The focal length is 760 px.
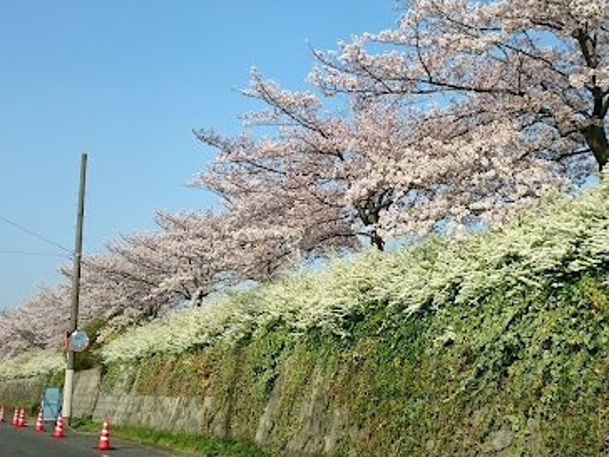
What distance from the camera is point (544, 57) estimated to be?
13.8m

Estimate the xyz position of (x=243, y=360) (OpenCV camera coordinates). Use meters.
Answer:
(-1.43, 3.13, 18.40)

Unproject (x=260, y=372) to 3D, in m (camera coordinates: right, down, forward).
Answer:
(-0.97, 3.19, 17.17)

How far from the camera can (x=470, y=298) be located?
1026 cm

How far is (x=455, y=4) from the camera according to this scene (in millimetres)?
13163

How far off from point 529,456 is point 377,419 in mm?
3618

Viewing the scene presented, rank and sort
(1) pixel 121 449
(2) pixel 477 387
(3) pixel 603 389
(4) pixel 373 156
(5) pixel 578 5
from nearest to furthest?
(3) pixel 603 389 → (2) pixel 477 387 → (5) pixel 578 5 → (4) pixel 373 156 → (1) pixel 121 449

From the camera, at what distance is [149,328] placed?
28319 mm

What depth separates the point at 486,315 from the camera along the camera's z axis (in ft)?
32.0

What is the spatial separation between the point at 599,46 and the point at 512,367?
7.08 meters

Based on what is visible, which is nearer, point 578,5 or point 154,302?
point 578,5

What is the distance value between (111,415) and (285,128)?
1616 cm

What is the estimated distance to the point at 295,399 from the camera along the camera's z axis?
14.9m

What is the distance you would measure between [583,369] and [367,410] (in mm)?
4849

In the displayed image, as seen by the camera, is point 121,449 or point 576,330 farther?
point 121,449

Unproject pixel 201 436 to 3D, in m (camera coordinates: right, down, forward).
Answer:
(-2.55, 5.19, 19.57)

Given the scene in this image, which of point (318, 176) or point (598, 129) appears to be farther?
point (318, 176)

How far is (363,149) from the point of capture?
58.9 ft

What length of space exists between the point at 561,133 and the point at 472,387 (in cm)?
633

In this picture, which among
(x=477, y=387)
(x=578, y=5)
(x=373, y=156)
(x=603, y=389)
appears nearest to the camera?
(x=603, y=389)

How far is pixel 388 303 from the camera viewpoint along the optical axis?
39.9 feet

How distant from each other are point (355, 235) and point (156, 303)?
19259mm

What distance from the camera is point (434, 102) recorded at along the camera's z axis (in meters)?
14.9
